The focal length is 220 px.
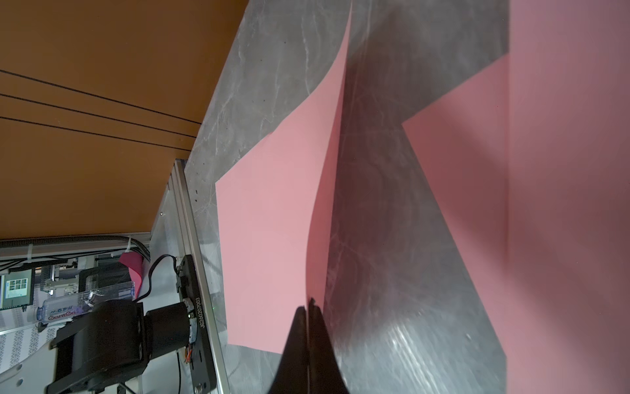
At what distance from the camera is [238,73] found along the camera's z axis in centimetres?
31.4

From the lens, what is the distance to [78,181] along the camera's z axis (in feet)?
1.440

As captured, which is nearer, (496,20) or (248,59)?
(496,20)

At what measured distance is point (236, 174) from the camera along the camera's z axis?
302 millimetres

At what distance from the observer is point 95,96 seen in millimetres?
351

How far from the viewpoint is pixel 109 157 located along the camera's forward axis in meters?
0.431

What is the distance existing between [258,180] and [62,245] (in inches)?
22.97

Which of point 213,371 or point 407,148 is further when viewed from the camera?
point 213,371

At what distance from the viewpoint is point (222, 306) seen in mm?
309

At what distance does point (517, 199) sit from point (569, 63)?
0.059 m

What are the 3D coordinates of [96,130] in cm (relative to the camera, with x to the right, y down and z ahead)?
(-37.1, -10.1, 38.7)

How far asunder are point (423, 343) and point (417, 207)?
0.075m

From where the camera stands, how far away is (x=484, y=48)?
119mm

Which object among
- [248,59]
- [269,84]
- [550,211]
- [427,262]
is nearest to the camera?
[550,211]

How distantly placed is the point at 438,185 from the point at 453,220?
20 millimetres

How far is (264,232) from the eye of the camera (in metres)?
0.250

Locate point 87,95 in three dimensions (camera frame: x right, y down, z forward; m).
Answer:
(-0.348, -0.142, 0.347)

